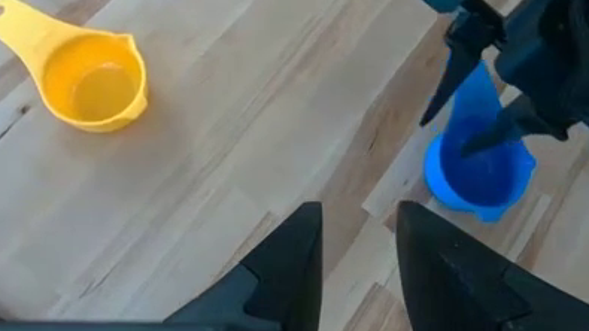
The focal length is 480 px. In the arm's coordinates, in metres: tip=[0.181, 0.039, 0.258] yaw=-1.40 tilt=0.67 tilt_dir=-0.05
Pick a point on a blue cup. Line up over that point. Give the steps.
Blue cup: pixel (477, 184)
Spot straight below the gripper: (274, 271)
Gap right in the image: about 0.156 m
Gap up in the image: about 0.065 m
Image right, in the arm's axes = (cos(yaw), sin(yaw)) = (cos(-1.40), sin(-1.40)) = (0.170, -0.985)
Image up, in the arm's axes = (-sin(yaw), cos(yaw)) = (0.985, 0.170)
Move = gap right * image right + gap up * image up = 0.156 * (0.170, -0.985) + 0.065 * (0.985, 0.170) = (0.091, -0.143) m
Target = tip + move = (0.181, 0.039) + (0.091, -0.143) = (0.272, -0.104) m
Length of the move = sqrt(0.091^2 + (-0.143)^2) = 0.169 m
Lined up to begin with (within 0.02 m)? 0.169 >= 0.02, so no
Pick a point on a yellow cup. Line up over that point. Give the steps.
Yellow cup: pixel (84, 63)
Spot straight below the gripper: (274, 271)
Gap right in the image: about -0.152 m
Gap up in the image: about 0.151 m
Image right, in the arm's axes = (cos(yaw), sin(yaw)) = (cos(-1.40), sin(-1.40)) = (0.170, -0.985)
Image up, in the arm's axes = (-sin(yaw), cos(yaw)) = (0.985, 0.170)
Move = gap right * image right + gap up * image up = -0.152 * (0.170, -0.985) + 0.151 * (0.985, 0.170) = (0.123, 0.175) m
Target = tip + move = (0.181, 0.039) + (0.123, 0.175) = (0.304, 0.214) m
Length of the move = sqrt(0.123^2 + 0.175^2) = 0.214 m
Lined up to begin with (within 0.02 m)? 0.214 >= 0.02, so no
